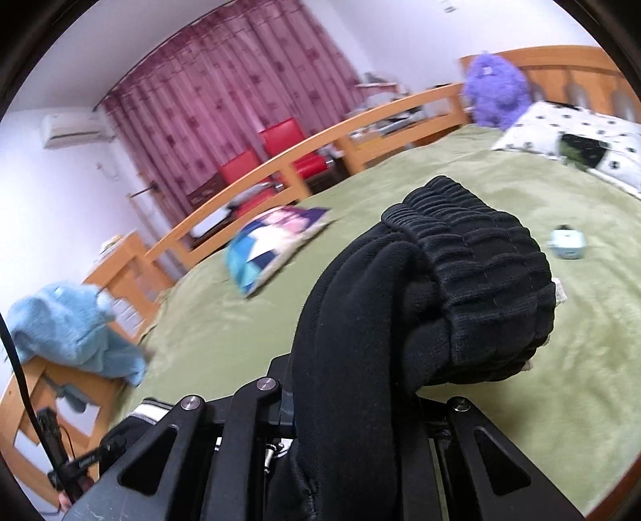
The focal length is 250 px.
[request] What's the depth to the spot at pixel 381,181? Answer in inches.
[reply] 33.1 in.
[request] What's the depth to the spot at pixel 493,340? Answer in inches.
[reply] 2.7 in.
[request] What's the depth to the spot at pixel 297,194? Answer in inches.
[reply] 40.8 in.
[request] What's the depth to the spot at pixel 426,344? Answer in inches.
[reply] 2.9 in.
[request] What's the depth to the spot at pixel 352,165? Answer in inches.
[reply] 39.8 in.
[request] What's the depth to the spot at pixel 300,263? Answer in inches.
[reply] 26.0 in.
